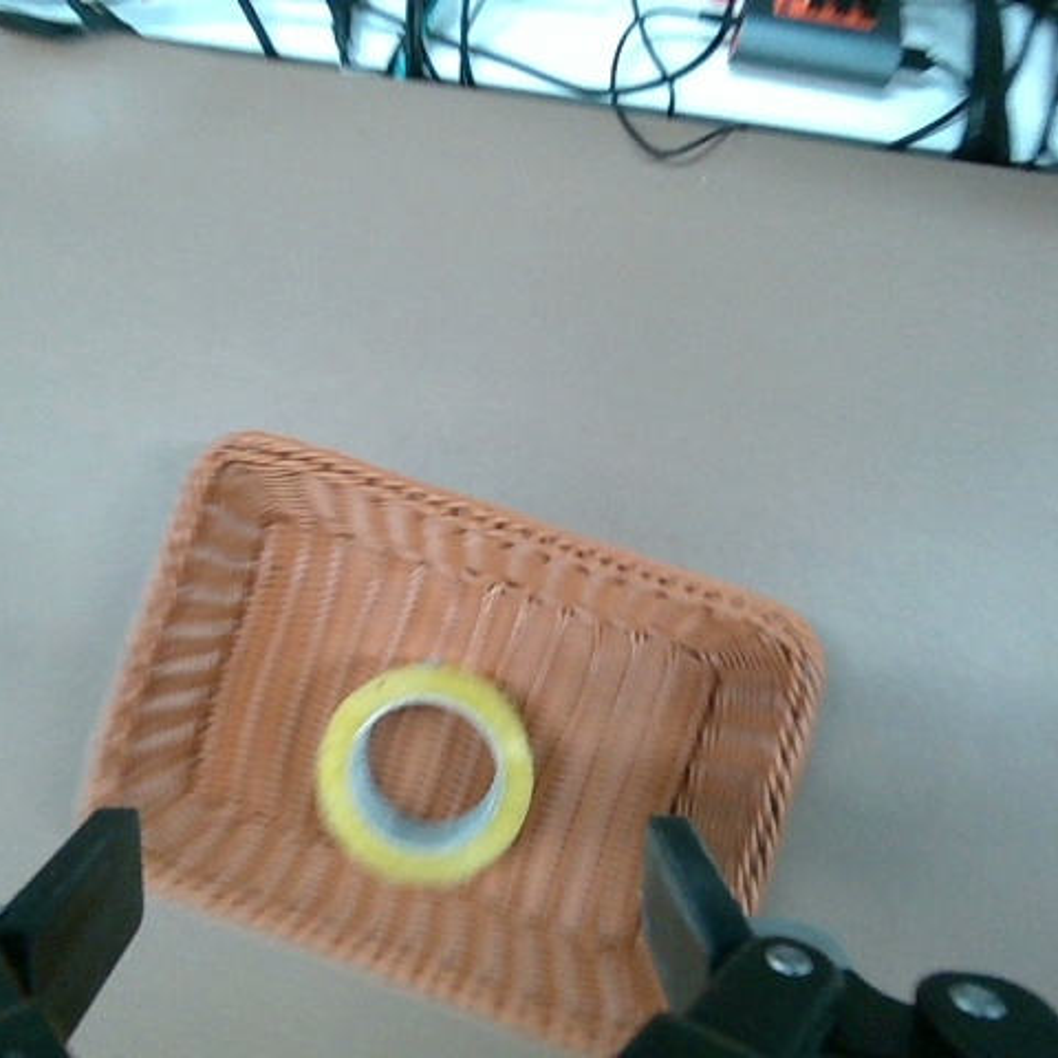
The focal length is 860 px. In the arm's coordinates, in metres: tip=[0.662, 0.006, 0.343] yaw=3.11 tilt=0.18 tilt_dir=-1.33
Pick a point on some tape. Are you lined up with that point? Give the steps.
Tape: pixel (424, 774)
Going straight down, the gripper lands at: (460, 698)
Error right in the picture ≈ -0.023 m
Error up in the picture ≈ -0.046 m
Picture right, in the arm's axes = (cos(yaw), sin(yaw)) = (cos(3.11), sin(3.11)) = (-1.000, 0.032)
Picture up, in the arm's axes = (-sin(yaw), cos(yaw)) = (-0.032, -1.000)
Move = error right × picture right + error up × picture up = -0.023 × (-1.000, 0.032) + (-0.046) × (-0.032, -1.000) = (0.024, 0.045) m
New position = tip + move = (0.662, 0.006) + (0.024, 0.045) = (0.686, 0.051) m
Distance to move = √(0.024² + 0.045²) = 0.051 m
Lined up (within 0.02 m)? 0.051 ≥ 0.02, so no
